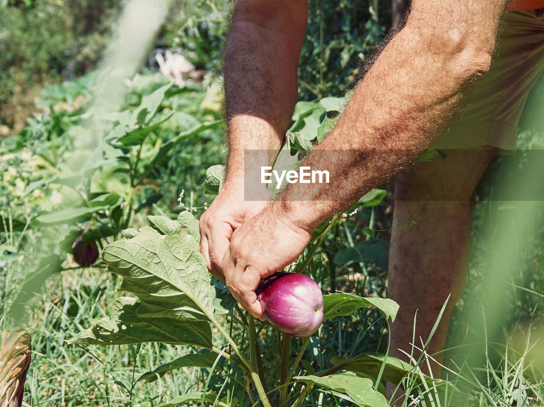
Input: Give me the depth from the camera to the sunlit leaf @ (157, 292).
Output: 94.5 centimeters
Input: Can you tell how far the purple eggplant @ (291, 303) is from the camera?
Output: 93.0 centimeters
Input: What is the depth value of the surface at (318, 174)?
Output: 93.6 centimeters
